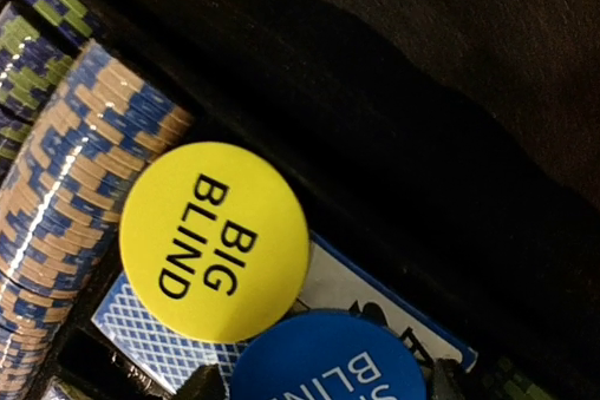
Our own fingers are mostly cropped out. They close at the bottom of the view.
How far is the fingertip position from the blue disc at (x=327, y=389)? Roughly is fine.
approximately 4 millimetres
